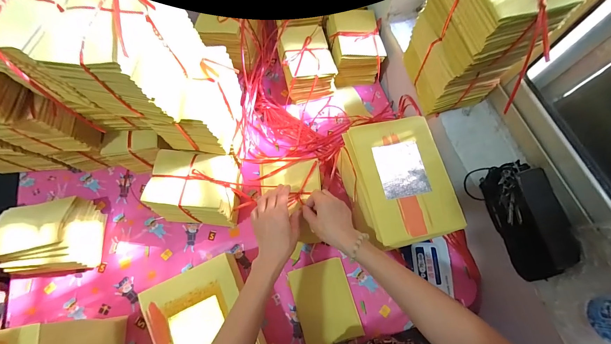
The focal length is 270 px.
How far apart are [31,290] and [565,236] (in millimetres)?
1067

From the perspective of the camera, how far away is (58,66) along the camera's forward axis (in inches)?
12.92

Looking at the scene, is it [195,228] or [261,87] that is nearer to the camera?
[195,228]

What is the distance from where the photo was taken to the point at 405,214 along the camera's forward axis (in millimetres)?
488

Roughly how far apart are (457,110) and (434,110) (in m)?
0.073

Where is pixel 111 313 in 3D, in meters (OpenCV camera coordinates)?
(-0.411, 0.300, 0.568)

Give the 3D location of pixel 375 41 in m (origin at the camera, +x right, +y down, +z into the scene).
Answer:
(0.185, -0.342, 0.703)

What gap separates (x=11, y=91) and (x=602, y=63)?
95.0 cm

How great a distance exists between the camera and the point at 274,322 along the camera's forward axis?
564 mm

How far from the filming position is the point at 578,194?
457 millimetres

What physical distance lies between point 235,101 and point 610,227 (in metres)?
0.701

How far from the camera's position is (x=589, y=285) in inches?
16.12

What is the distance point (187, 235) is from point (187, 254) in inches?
1.65

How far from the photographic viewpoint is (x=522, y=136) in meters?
0.527

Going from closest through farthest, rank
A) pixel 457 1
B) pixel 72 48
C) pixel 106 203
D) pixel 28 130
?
pixel 72 48, pixel 457 1, pixel 28 130, pixel 106 203

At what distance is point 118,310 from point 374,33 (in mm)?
895

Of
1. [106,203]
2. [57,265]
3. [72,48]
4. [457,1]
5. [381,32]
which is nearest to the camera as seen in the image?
[72,48]

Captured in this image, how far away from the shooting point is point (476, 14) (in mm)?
389

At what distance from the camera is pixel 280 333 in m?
0.556

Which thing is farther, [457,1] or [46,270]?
[46,270]

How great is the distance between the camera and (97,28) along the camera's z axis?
0.333 m

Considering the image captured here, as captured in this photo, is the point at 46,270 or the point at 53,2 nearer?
the point at 53,2

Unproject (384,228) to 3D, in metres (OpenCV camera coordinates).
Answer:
(0.141, 0.101, 0.478)
